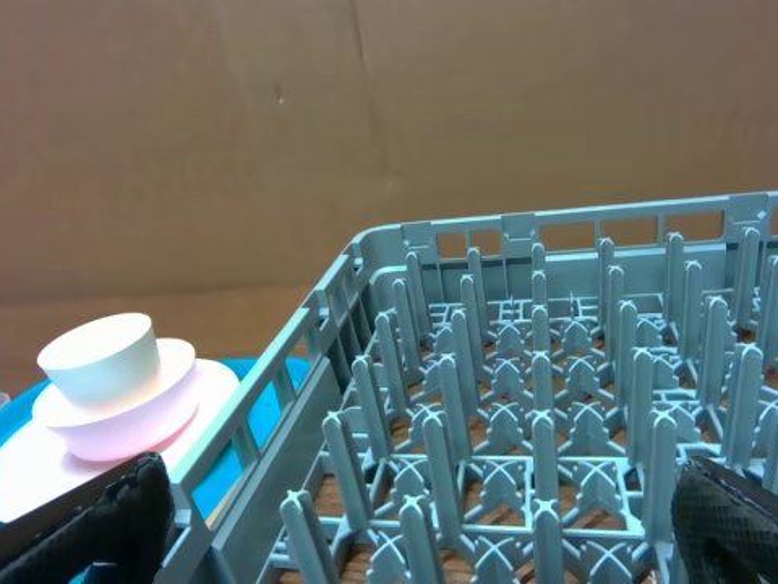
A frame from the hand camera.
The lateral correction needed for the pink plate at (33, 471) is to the left.
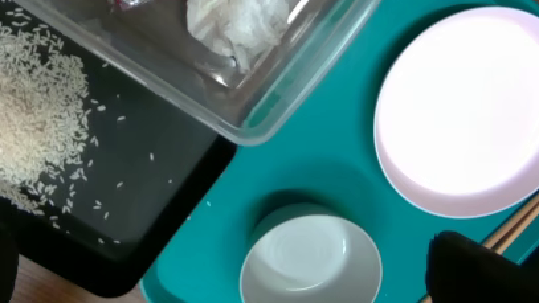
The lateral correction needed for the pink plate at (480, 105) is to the right.
